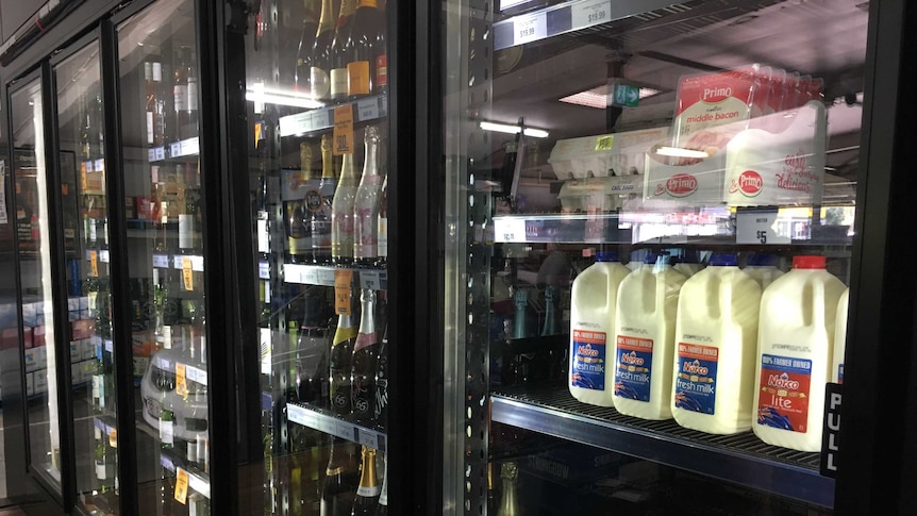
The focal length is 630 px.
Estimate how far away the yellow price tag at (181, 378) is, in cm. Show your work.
Edges: (181, 363), (181, 396)
True span ≈ 13.3 cm
Span in the image = 396 - 363 = 33 px
Distance = focal length · true span / span in the image = 630 · 13.3 / 33 = 253.9 cm
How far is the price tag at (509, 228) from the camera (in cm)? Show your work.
Edges: (493, 229), (525, 229)
True span ≈ 6.1 cm
Span in the image = 525 - 493 = 32 px
Distance = focal length · true span / span in the image = 630 · 6.1 / 32 = 120.1 cm
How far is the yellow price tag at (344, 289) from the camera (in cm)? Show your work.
Edges: (343, 268), (342, 315)
True span ≈ 12.2 cm
Span in the image = √((343 - 342)² + (315 - 268)²) = 47 px
Distance = focal length · true span / span in the image = 630 · 12.2 / 47 = 163.5 cm
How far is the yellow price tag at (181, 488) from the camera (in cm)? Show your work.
Edges: (183, 469), (179, 503)
True span ≈ 12.3 cm
Span in the image = √((183 - 179)² + (503 - 469)²) = 34 px
Distance = focal length · true span / span in the image = 630 · 12.3 / 34 = 227.9 cm
